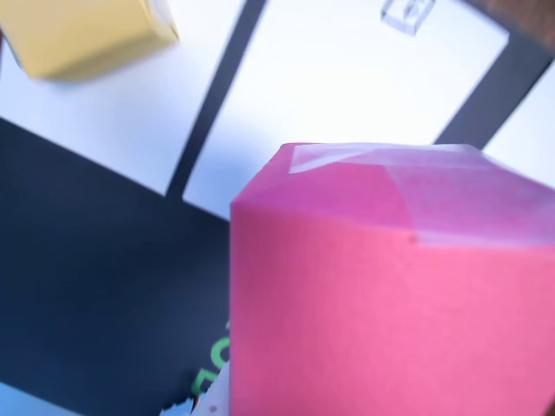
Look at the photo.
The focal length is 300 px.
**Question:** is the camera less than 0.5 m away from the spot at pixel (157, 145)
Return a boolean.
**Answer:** true

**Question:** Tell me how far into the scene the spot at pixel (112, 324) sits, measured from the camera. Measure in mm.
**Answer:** about 284 mm

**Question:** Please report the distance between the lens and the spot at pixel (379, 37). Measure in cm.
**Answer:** about 16.4 cm

